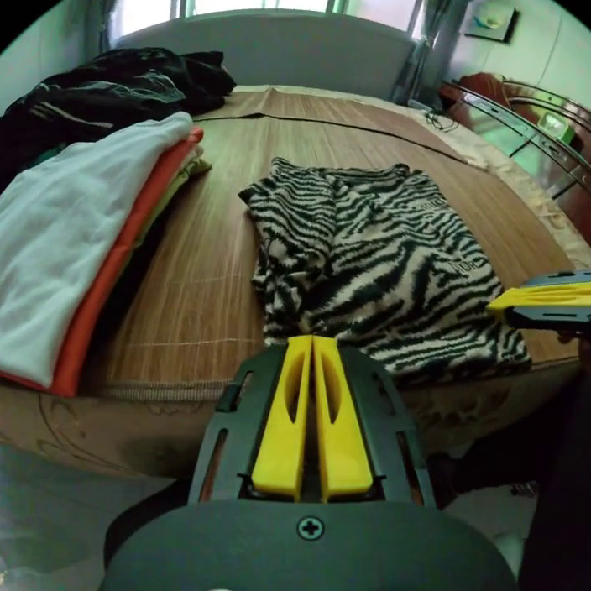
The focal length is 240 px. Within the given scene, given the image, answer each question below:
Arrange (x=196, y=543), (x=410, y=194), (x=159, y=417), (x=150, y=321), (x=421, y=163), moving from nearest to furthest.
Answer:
(x=196, y=543)
(x=159, y=417)
(x=150, y=321)
(x=410, y=194)
(x=421, y=163)

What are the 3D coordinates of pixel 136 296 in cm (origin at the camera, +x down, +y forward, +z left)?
(-0.7, 28.6, 21.5)

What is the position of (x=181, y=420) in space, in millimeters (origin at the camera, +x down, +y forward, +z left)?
(125, 212, 123)

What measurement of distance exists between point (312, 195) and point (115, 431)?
17.17 inches

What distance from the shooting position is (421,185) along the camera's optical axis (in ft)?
1.569

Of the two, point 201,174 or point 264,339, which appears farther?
point 201,174

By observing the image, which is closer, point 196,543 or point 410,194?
point 196,543

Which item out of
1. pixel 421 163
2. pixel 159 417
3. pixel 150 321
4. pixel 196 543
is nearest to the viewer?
pixel 196 543

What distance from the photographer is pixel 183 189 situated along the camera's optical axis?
0.456 m

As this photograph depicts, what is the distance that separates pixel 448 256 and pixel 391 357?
225 mm

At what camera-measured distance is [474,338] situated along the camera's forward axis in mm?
256

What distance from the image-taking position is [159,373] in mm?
225

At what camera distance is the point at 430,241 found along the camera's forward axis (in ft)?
1.158

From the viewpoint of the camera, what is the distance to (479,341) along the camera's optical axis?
0.250 m

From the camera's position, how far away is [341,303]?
258mm

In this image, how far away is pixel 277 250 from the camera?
27.5 cm

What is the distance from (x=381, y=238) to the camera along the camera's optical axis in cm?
32.4

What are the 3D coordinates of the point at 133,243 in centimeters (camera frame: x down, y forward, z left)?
(-7.9, 28.0, 21.6)

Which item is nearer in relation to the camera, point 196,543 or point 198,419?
point 196,543

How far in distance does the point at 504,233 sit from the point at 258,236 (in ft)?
2.254

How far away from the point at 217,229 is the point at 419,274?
0.304 metres

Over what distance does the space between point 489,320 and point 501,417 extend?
19.4cm

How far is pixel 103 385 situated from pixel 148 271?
0.554ft
